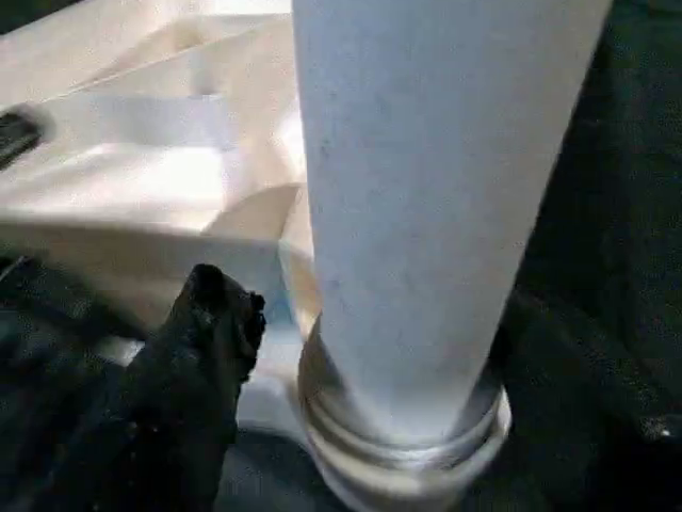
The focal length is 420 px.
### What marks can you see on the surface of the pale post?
It has a few faint, dark specks or smudges on an otherwise plain surface.

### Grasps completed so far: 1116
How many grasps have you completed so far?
I have completed 1116 grasps so far.

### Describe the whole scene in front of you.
A pale cylindrical post slants through the view, with its lower end sitting in a round, ridged socket. Behind it to the left is a cream-coloured moulded structure with ribs and hollows, brightly lit in places. The right side is very dark, and a black, rough-edged object sticks up at the lower left.

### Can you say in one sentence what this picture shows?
It shows a close, slightly blurry view of a pale round post fitted into a ringed socket on a cream-coloured moulded piece, with dark shapes around it.

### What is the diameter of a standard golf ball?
A standard golf ball is about 43 millimetres in diameter.

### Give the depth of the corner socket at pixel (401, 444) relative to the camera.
9.8 centimeters.

